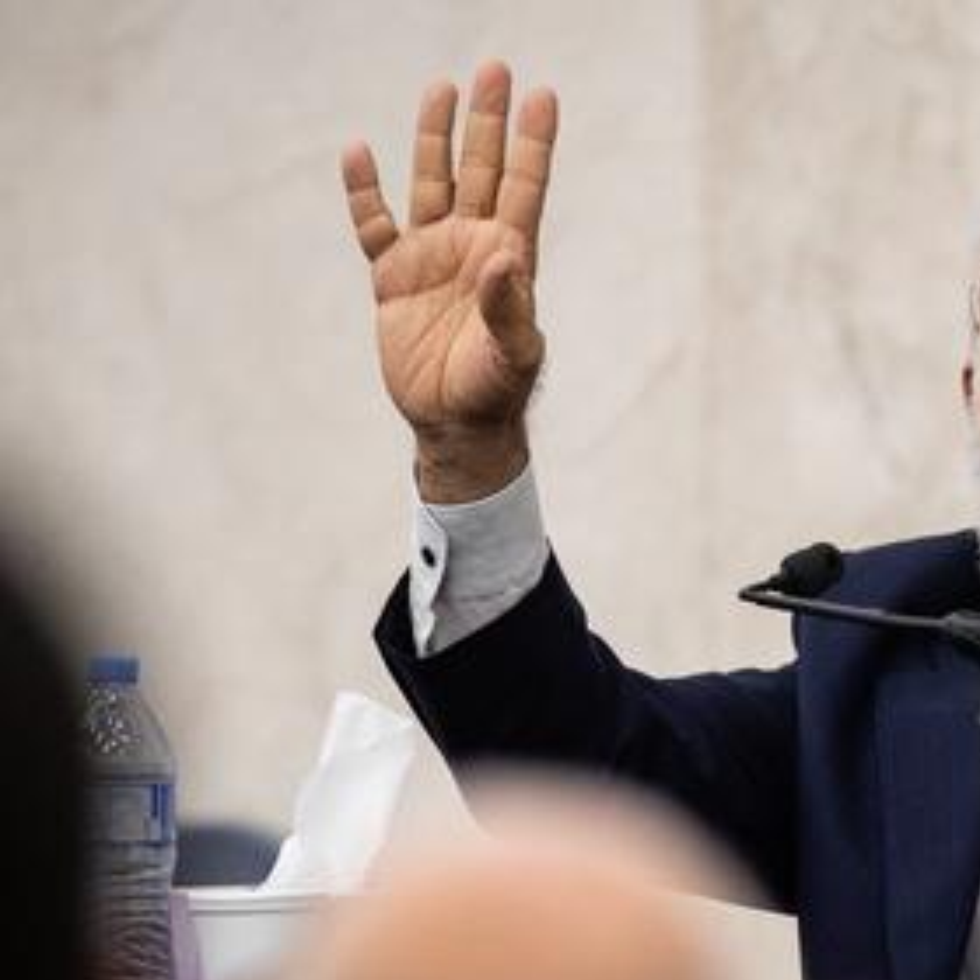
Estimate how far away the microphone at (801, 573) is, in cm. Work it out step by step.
Edge pixels: (745, 591), (835, 545)
Real size parallel to the image plane ≈ 9.0 cm
Size in pixels = sqrt((835 - 745)^2 + (591 - 545)^2) = 101 px
Focal length ≈ 6860 px
Distance = focal length * real size / size in pixels = 6860 * 9.0 / 101 = 611.3 cm
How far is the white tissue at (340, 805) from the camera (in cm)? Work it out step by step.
Edge pixels: (382, 702), (308, 893)
Real size parallel to the image plane ≈ 16.9 cm
Size in pixels = sqrt((382 - 308)^2 + (893 - 702)^2) = 205 px
Distance = focal length * real size / size in pixels = 6860 * 16.9 / 205 = 565.5 cm
